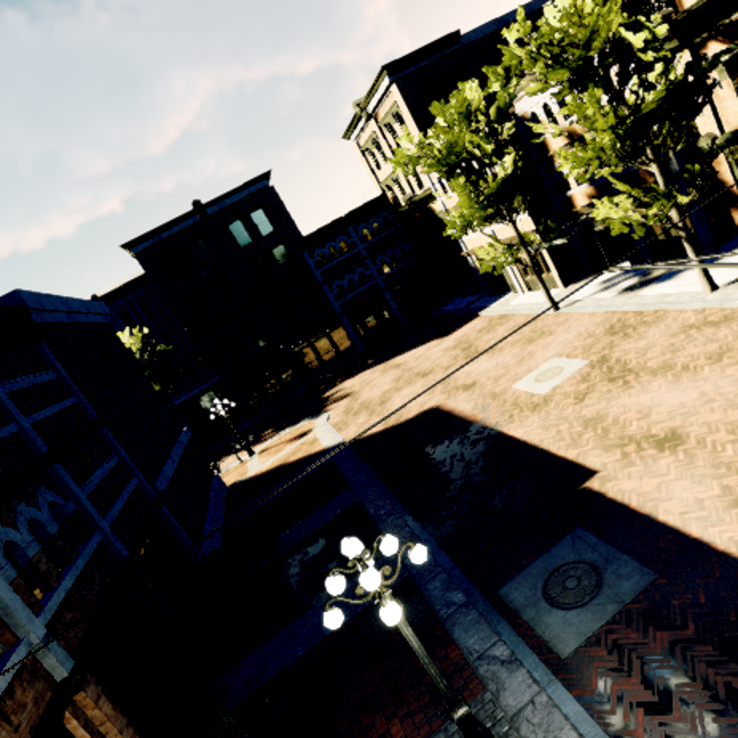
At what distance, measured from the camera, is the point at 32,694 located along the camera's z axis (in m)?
7.24

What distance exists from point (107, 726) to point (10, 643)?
1.93 m

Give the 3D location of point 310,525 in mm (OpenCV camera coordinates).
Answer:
(-1817, 4933, 16472)

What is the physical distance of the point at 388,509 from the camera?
14.6 m

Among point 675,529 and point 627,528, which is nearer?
point 675,529

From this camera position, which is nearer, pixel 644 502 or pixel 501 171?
pixel 644 502

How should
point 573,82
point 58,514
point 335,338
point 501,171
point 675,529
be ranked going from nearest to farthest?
1. point 675,529
2. point 58,514
3. point 573,82
4. point 501,171
5. point 335,338

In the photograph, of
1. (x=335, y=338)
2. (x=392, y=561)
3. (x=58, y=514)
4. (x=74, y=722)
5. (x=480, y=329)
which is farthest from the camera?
(x=335, y=338)

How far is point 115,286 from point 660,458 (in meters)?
39.6

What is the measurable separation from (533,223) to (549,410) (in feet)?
42.3

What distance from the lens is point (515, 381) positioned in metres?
18.2

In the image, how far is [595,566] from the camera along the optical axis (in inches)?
346

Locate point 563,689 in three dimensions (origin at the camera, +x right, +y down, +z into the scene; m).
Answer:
(2.72, 4.44, 7.05)

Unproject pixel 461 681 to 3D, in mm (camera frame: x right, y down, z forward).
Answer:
(1494, 4949, 8152)

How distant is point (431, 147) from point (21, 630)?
1974 centimetres

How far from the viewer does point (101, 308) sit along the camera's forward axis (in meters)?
23.2

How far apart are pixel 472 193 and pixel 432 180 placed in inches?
429

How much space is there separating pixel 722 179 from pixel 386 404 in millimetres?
15936

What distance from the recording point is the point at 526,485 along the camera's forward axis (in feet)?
39.8

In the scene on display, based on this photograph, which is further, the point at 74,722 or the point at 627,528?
the point at 627,528

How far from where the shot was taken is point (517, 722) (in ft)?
23.0

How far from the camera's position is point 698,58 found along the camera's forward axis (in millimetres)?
12723

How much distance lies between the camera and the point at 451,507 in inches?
515
